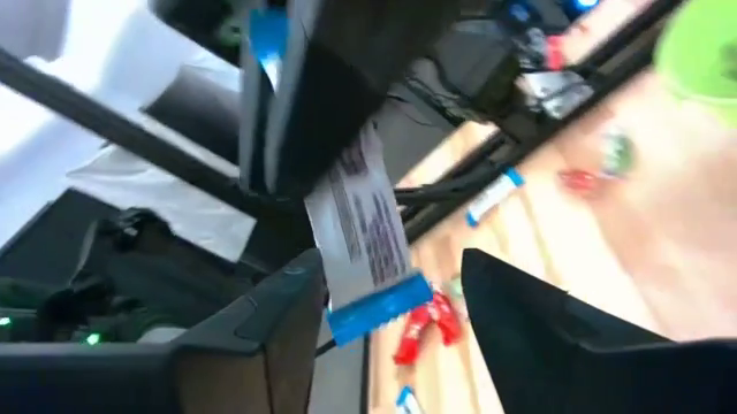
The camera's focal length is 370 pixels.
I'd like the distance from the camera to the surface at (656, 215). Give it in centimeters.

The distance between the lens and the surface at (656, 215) is 33.5 cm.

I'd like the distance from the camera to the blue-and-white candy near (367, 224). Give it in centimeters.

The distance between the lens and the blue-and-white candy near (367, 224) is 10.6 cm.

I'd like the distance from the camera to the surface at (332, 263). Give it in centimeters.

The distance between the lens and the surface at (332, 263) is 10.4 cm.

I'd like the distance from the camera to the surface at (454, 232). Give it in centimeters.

The distance between the lens and the surface at (454, 232) is 56.3 cm.

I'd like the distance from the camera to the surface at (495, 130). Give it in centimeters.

The distance between the lens and the surface at (495, 130) is 56.8 cm.

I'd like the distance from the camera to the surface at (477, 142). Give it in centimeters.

The distance between the lens and the surface at (477, 142) is 63.0 cm.

